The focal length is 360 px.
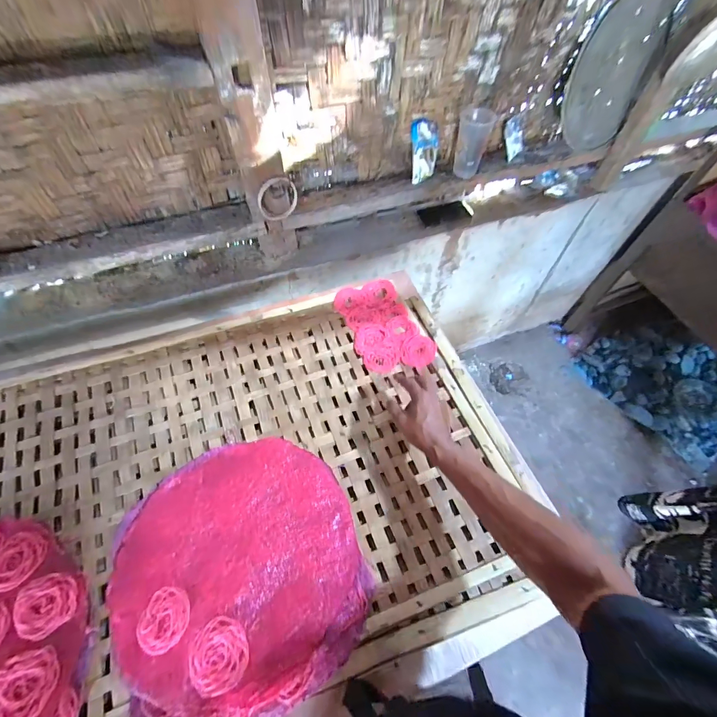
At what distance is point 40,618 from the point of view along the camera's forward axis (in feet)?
1.60

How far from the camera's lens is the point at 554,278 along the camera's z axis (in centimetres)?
135.7

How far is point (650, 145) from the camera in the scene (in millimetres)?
1206

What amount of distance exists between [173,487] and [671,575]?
989 millimetres

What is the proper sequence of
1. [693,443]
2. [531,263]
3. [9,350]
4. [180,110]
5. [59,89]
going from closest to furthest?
[59,89]
[180,110]
[9,350]
[531,263]
[693,443]

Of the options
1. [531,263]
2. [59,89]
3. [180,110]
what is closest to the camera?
[59,89]

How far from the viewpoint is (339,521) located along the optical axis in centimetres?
57.6

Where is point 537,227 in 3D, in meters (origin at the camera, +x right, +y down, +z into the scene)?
(0.535, -0.392, 1.081)

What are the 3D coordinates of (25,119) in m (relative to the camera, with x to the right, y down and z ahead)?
(-0.514, -0.369, 0.559)

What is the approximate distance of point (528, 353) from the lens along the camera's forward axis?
1.64 meters

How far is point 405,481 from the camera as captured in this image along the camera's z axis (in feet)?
2.03

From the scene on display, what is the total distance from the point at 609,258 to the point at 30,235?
173.4cm

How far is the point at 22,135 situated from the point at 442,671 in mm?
1039

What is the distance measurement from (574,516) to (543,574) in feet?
3.67

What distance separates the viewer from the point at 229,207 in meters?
0.79

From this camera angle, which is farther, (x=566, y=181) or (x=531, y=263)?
(x=531, y=263)

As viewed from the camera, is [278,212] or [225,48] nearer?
[225,48]

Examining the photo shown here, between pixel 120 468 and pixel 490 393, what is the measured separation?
132.1 cm

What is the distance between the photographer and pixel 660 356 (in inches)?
58.60

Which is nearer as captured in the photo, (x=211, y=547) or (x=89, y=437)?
(x=211, y=547)

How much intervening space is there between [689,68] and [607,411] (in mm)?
1092

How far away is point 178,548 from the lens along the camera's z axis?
545mm

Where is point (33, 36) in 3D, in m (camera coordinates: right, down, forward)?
(-0.452, -0.446, 0.502)
